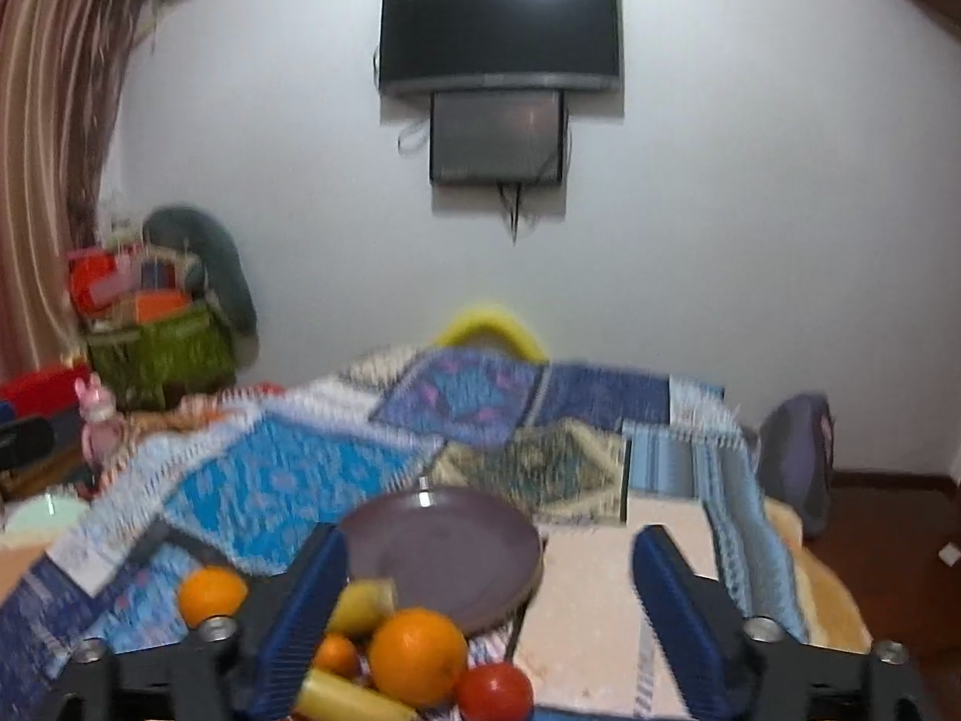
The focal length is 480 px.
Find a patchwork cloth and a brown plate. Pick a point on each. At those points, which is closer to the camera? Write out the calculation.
Patchwork cloth: pixel (563, 472), depth ≈ 55.9 cm
Brown plate: pixel (459, 552), depth ≈ 41.9 cm
Depths: 41.9 < 55.9
Answer: brown plate
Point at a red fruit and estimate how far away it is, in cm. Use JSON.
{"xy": [494, 696], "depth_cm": 25.4}
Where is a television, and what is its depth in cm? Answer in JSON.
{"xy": [520, 26], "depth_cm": 106.3}
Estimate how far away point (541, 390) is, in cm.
75.1
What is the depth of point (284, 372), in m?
1.723
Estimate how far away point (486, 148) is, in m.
1.231
